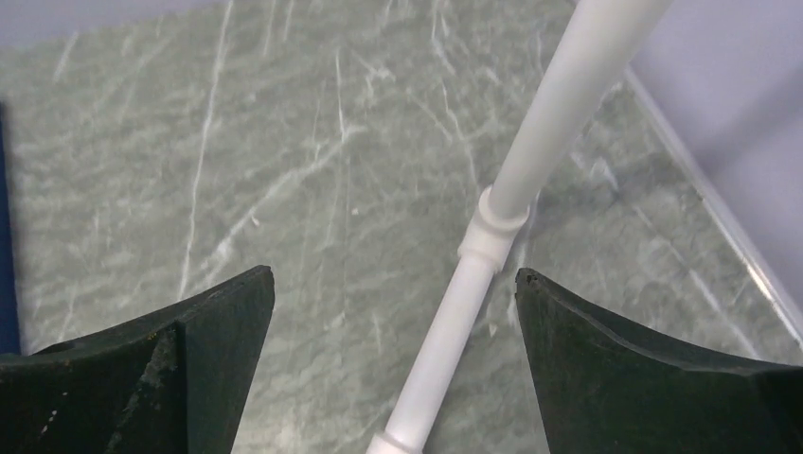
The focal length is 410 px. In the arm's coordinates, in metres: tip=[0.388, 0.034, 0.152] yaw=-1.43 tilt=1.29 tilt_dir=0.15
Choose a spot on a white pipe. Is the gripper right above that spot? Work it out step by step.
White pipe: at (612, 24)
Going straight down, the gripper lands at: (407, 339)
Offset right in the picture: about 0.072 m
Offset up in the picture: about 0.069 m
Picture right, in the arm's axes = (cos(yaw), sin(yaw)) = (cos(-1.43), sin(-1.43)) = (0.140, -0.990)
Picture up, in the arm's axes = (-sin(yaw), cos(yaw)) = (0.990, 0.140)
Move = offset right * picture right + offset up * picture up = 0.072 * (0.140, -0.990) + 0.069 * (0.990, 0.140) = (0.078, -0.062) m
Goal = tip + move = (0.388, 0.034) + (0.078, -0.062) = (0.466, -0.028) m
Length of the move = sqrt(0.078^2 + (-0.062)^2) = 0.100 m
Lined up (within 0.02 m)? 0.100 >= 0.02, so no
